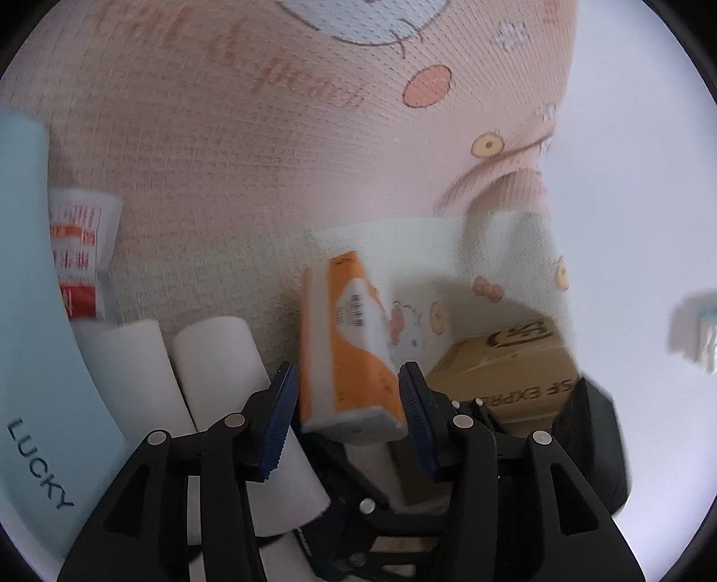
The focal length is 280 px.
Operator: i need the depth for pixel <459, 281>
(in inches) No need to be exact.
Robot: 18 in
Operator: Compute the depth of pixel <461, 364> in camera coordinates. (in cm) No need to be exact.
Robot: 34 cm
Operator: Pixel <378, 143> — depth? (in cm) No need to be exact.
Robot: 25 cm
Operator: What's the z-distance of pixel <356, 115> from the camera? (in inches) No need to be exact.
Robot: 8 in
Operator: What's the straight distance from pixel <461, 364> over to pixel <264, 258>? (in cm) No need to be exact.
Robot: 28 cm
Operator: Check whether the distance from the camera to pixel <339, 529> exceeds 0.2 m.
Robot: nope
